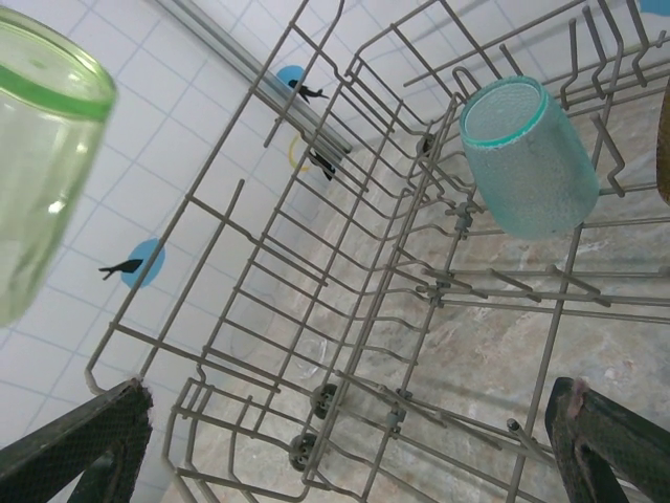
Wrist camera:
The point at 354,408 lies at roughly 42 centimeters from the camera.
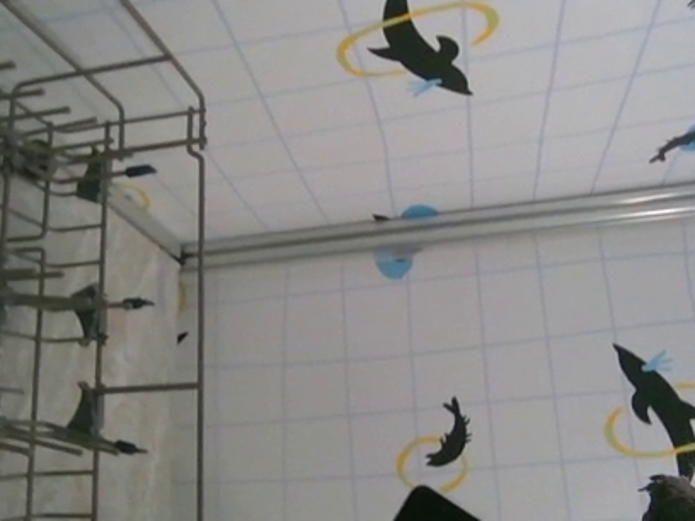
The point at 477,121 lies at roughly 66 centimeters from the camera.
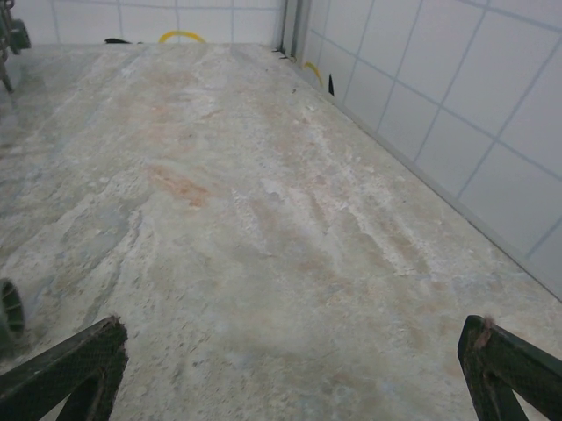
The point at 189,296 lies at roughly 17 centimeters from the camera.
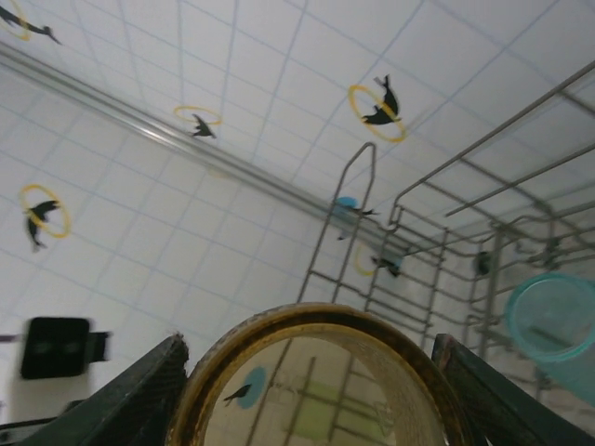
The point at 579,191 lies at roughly 42 centimeters from the camera.
